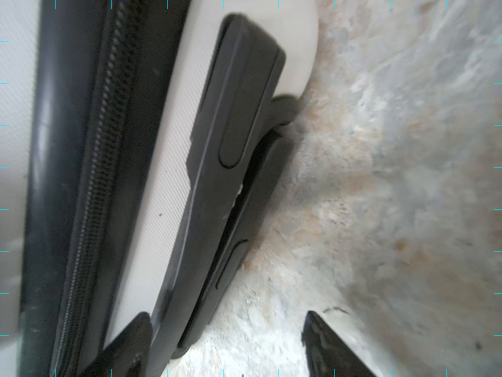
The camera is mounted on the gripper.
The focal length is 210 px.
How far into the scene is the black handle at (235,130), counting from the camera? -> 7.7 centimeters
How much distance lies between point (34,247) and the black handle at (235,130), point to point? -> 8.3 centimeters
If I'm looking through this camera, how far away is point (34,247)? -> 6.5 centimeters
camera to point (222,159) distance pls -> 7.9 centimeters
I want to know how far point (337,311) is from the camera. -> 10.7 centimeters
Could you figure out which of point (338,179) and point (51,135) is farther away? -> point (338,179)
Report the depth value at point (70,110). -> 5.5 centimeters
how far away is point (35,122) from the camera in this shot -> 5.4 centimeters
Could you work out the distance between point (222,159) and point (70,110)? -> 4.8 centimeters
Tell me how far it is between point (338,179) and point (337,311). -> 6.1 centimeters
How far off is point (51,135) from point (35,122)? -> 0.5 centimeters
